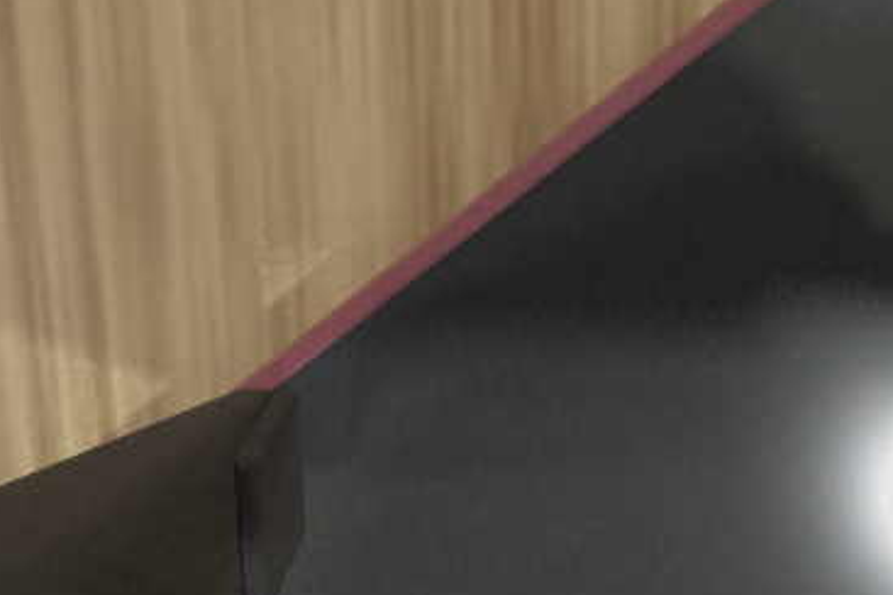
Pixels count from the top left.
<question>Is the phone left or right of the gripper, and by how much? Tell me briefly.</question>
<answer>Close to 12 mm right.</answer>
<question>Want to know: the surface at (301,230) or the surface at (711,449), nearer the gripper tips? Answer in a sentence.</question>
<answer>The surface at (711,449) is nearer.</answer>
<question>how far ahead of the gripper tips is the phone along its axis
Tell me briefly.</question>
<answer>Still 8 mm.</answer>
